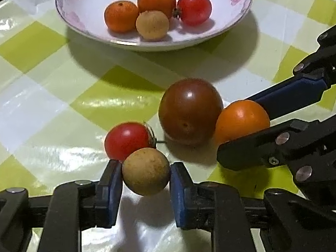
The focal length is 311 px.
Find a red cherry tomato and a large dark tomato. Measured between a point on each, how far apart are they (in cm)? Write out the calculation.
Red cherry tomato: pixel (128, 140), depth ≈ 17.6 cm
Large dark tomato: pixel (190, 111), depth ≈ 17.9 cm
Offset in the image plane ≈ 4.0 cm
Depth offset = 17.9 − 17.6 = 0.3 cm
Total distance = √(offset in the image plane² + depth offset²) = √(4.0² + 0.3²) = 4.0 cm
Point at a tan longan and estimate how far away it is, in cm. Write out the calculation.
Position in the image: (146, 170)
Edge pixels: (146, 147), (146, 196)
Apparent size = 196 − 147 = 49 px
Real size ≈ 2.4 cm
Distance = focal length × real size ÷ apparent size = 311 × 2.4 ÷ 49 = 15.2 cm
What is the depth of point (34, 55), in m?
0.26
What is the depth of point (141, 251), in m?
0.15
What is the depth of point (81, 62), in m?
0.25
